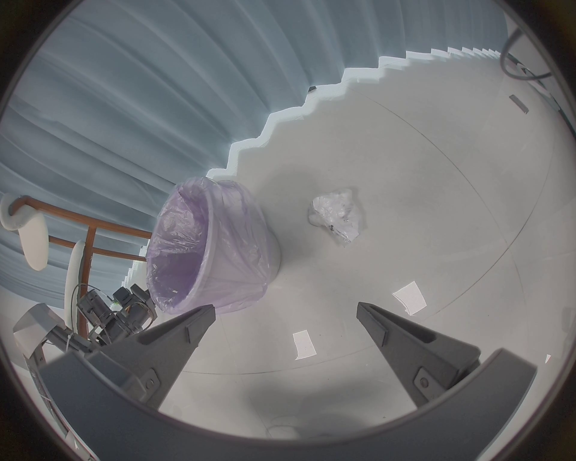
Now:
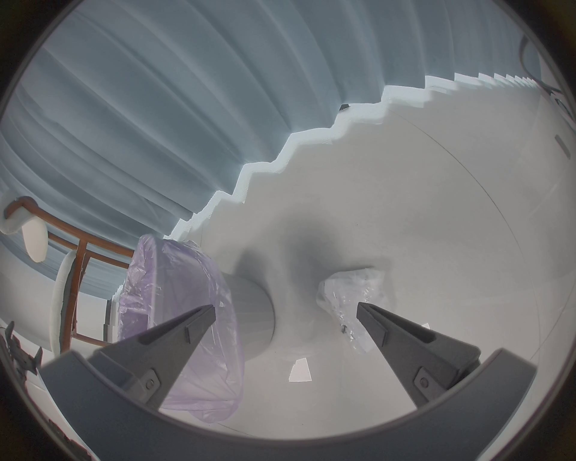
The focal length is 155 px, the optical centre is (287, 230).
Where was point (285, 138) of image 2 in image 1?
[266, 118]
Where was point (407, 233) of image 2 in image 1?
[365, 169]
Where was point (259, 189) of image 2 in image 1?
[249, 161]
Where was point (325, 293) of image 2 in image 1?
[314, 208]
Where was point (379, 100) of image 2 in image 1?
[340, 81]
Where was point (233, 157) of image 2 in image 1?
[223, 138]
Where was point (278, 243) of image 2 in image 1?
[273, 194]
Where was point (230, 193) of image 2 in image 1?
[224, 167]
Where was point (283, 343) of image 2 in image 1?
[290, 265]
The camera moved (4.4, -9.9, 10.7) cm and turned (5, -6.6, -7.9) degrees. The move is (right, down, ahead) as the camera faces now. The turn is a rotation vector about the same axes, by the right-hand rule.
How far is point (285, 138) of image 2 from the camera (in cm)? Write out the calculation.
Match in image 1: (266, 118)
Lens distortion: too large to triangulate
Depth: about 47.9 cm
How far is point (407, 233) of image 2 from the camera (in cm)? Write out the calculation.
Match in image 1: (365, 169)
Lens distortion: too large to triangulate
Depth: about 23.7 cm
